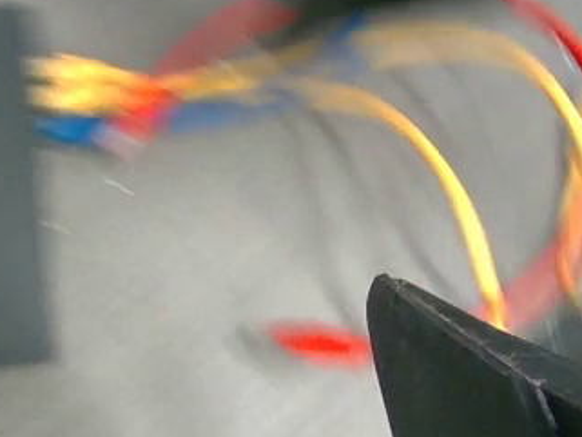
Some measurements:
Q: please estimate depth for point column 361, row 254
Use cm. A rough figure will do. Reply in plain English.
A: From the lens, point column 361, row 254 is about 35 cm away.
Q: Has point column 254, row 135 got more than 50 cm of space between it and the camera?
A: No.
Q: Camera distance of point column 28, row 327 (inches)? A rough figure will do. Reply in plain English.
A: The distance between the lens and point column 28, row 327 is 11 in.
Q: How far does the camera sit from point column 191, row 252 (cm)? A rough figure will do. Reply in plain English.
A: In camera coordinates, point column 191, row 252 has a depth of 32 cm.
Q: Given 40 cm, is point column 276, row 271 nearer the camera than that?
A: Yes.
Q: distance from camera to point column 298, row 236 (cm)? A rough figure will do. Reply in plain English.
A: Point column 298, row 236 appears at a camera distance of 34 cm.
